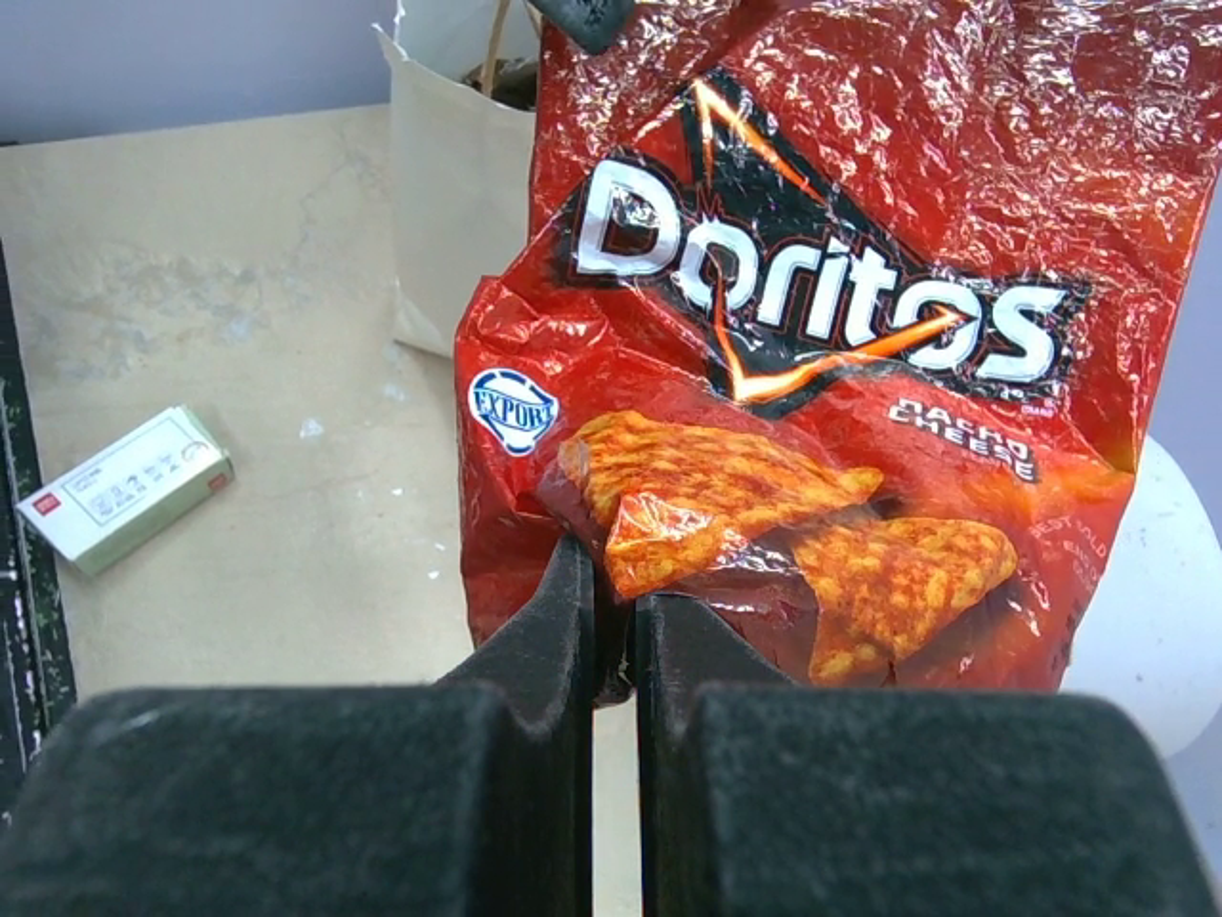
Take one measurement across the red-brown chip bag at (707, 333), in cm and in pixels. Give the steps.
Actual size ≈ 16.4 cm
Opposite edges: (461, 327), (1165, 346)
Size in pixels = √((1165 − 461)² + (346 − 327)²) = 704 px
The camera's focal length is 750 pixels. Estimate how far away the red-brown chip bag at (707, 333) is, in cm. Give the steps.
Depth = focal length × actual size ÷ size in pixels = 750 × 16.4 ÷ 704 = 17.5 cm
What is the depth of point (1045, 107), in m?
0.17
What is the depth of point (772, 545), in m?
0.12
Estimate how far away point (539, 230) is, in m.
0.18
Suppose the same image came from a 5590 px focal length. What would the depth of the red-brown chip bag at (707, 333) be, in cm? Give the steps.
Depth = focal length × actual size ÷ size in pixels = 5590 × 16.4 ÷ 704 = 130.2 cm
